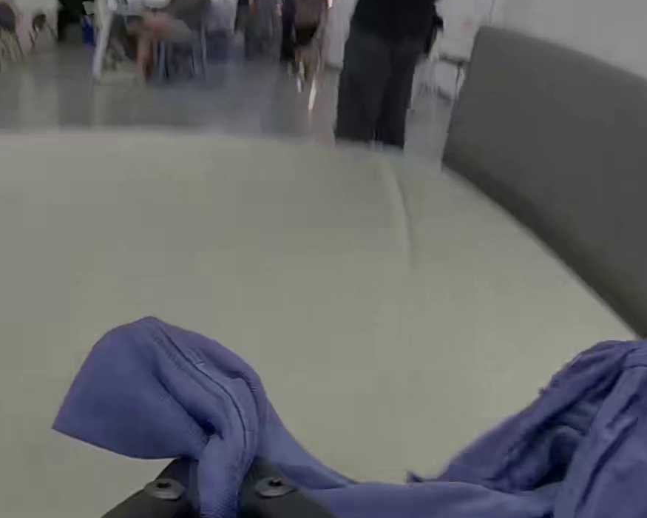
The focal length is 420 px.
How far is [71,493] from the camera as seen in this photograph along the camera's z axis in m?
0.282

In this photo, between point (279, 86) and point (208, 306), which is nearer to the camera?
point (208, 306)

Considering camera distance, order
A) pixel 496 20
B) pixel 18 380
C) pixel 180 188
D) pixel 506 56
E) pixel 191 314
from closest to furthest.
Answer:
pixel 18 380 → pixel 191 314 → pixel 180 188 → pixel 506 56 → pixel 496 20

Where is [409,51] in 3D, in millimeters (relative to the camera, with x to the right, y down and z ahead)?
(392, -847, 1623)

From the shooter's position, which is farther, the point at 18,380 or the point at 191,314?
the point at 191,314

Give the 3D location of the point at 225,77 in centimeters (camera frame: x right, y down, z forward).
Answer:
(-109.5, -221.5, 471.2)

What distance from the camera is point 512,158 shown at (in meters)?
1.182

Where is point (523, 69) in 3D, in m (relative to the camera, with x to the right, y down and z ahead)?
(0.616, -0.542, 1.103)

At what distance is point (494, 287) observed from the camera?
2.614 ft

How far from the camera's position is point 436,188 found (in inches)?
47.00

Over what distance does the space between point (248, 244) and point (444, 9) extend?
28.779 feet

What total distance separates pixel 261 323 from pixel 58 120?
2774mm

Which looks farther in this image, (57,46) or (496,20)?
(496,20)

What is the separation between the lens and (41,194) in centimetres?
66.2

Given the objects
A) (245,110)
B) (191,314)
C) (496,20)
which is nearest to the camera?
(191,314)

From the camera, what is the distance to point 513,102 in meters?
1.159

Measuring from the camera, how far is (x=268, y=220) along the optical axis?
2.558 ft

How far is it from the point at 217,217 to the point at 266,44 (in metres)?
6.779

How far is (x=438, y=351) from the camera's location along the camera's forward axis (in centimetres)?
59.4

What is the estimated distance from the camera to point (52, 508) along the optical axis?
0.264 meters

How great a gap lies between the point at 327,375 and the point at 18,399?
0.353 metres

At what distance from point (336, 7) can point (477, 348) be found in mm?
7419

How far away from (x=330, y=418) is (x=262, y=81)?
203.06 inches
